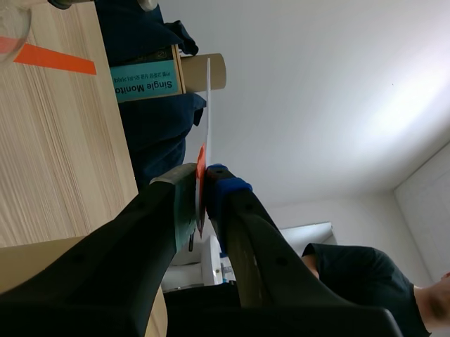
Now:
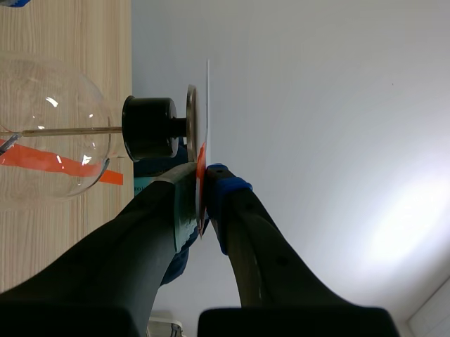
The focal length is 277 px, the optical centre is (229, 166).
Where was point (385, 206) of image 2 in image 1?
[389, 83]
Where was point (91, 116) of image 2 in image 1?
out of view
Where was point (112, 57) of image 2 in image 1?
out of view
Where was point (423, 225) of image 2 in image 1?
[425, 101]
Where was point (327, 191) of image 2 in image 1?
[328, 71]
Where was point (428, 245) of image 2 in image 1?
[426, 122]
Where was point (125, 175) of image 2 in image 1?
[97, 62]
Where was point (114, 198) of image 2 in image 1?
[90, 91]
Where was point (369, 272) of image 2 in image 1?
[364, 151]
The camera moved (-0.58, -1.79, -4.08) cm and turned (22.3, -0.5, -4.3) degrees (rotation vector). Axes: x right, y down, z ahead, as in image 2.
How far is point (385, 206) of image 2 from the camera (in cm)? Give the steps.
Match in image 1: (389, 83)
Lens distortion: small
Corrected for the turn = (389, 83) rotated by (-22.3, 0.5, 4.3) degrees = (389, 205)
Parallax in x = 389 - 385 = 4 px, too small to triangulate
Depth by eye: about 133.3 cm
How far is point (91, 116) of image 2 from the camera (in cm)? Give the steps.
Match in image 1: out of view, so can't triangulate
Depth by eye: about 14.9 cm
